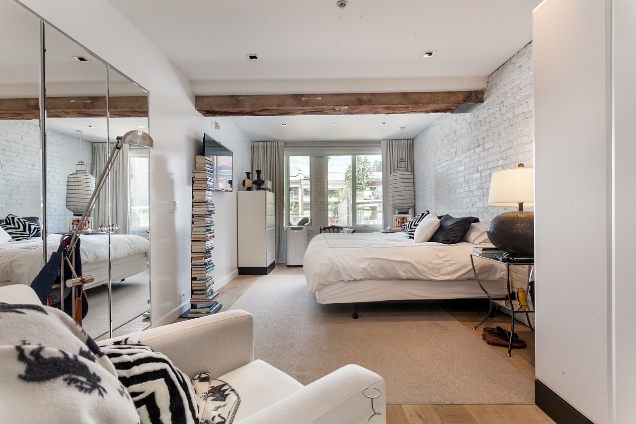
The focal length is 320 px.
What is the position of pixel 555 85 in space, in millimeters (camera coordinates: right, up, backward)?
(1149, 613, -1532)

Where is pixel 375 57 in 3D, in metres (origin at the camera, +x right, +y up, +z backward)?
(0.55, 1.49, -3.04)

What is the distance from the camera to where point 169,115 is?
303cm

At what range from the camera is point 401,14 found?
2359 millimetres

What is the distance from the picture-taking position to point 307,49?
9.45 feet

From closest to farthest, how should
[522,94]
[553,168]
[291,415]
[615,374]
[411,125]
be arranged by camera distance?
1. [291,415]
2. [615,374]
3. [553,168]
4. [522,94]
5. [411,125]

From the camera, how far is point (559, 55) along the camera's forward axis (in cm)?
150

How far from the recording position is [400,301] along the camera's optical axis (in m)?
3.59

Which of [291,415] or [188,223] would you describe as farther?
[188,223]

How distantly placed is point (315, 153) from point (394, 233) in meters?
2.55

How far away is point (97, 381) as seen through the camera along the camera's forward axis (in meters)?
0.52

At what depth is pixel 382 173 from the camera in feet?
21.2

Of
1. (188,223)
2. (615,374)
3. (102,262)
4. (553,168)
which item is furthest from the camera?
(188,223)

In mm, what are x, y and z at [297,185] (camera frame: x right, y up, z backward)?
(-431, 555, -6605)

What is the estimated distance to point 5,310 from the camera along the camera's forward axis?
53 centimetres

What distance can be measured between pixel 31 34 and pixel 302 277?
4138 millimetres

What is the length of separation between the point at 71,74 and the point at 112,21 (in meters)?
0.66

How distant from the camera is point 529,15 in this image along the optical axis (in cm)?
238

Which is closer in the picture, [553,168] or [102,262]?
[553,168]

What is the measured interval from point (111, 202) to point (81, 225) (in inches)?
30.6

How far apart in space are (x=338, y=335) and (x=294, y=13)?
2535 mm

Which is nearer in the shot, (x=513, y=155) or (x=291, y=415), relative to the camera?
(x=291, y=415)

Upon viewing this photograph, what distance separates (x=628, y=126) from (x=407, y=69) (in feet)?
8.03
